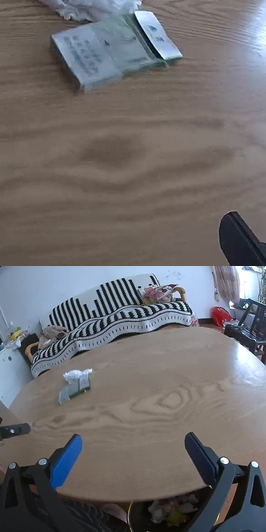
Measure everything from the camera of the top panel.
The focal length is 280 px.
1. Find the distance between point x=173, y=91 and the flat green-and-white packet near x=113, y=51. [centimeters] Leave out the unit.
6.2
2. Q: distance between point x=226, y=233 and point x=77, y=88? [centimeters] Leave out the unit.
15.4
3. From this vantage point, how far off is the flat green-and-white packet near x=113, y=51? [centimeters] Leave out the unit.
22.3
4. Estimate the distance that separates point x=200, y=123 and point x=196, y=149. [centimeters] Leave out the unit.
2.6
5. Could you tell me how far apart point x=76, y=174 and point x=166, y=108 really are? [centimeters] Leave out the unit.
9.3
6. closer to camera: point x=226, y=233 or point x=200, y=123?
point x=226, y=233
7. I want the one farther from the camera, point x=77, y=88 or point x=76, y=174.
point x=77, y=88
